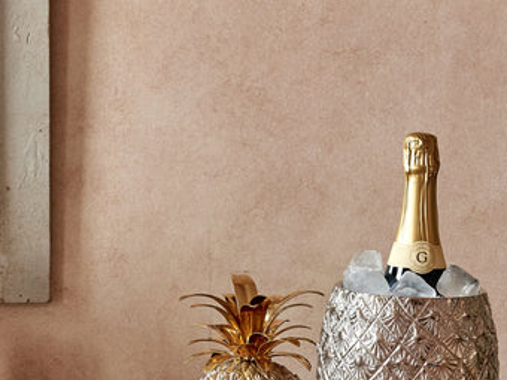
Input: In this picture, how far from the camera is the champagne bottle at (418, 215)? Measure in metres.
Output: Approximately 1.85 metres
